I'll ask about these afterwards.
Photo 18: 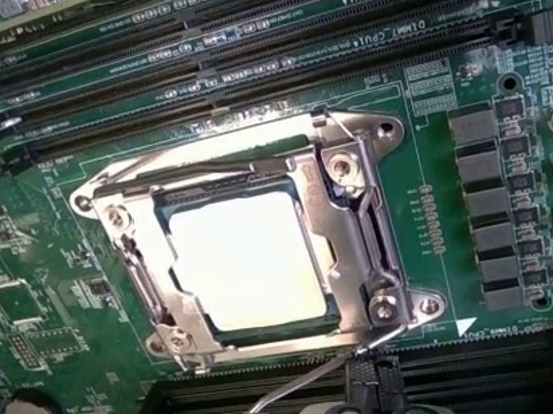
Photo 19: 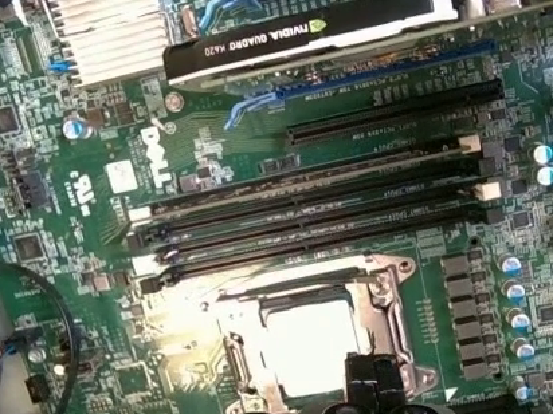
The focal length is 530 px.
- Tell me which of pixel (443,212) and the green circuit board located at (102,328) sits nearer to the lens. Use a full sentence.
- When pixel (443,212) and the green circuit board located at (102,328) are compared by distance to the camera, the closer is pixel (443,212).
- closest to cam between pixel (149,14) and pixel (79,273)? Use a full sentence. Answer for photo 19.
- Between pixel (149,14) and pixel (79,273), the lens is nearest to pixel (149,14).
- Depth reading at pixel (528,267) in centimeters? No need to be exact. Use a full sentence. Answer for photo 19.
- Looking through the camera, pixel (528,267) is about 22cm away.
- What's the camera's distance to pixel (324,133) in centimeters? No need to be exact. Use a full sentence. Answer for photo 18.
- Looking through the camera, pixel (324,133) is about 14cm away.
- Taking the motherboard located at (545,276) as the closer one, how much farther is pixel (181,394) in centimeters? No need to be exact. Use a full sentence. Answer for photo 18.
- The depth of pixel (181,394) exceeds that of the motherboard located at (545,276) by 5cm.
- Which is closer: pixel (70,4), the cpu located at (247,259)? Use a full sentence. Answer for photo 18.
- Between pixel (70,4) and the cpu located at (247,259), the one more in the foreground is pixel (70,4).
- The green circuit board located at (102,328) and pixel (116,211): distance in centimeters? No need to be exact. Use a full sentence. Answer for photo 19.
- Going straight from the green circuit board located at (102,328) to pixel (116,211) covers 6cm.
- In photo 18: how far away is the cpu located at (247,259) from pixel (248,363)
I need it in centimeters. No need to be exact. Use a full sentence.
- The Euclidean distance from pixel (248,363) to the cpu located at (247,259) measures 5cm.
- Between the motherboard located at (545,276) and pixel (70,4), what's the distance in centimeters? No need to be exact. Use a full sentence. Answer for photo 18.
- The distance separating the motherboard located at (545,276) and pixel (70,4) is roughly 14cm.
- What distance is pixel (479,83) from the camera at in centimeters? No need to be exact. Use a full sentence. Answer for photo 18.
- Along the camera's viewing axis, pixel (479,83) is 13cm out.
